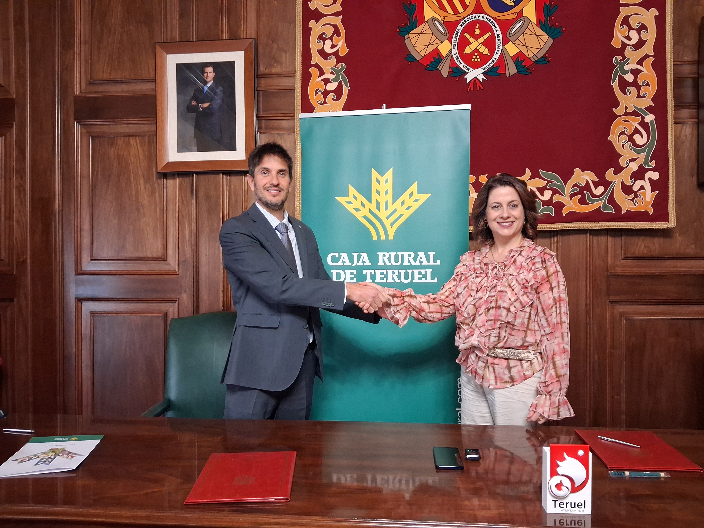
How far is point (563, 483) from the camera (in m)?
1.237
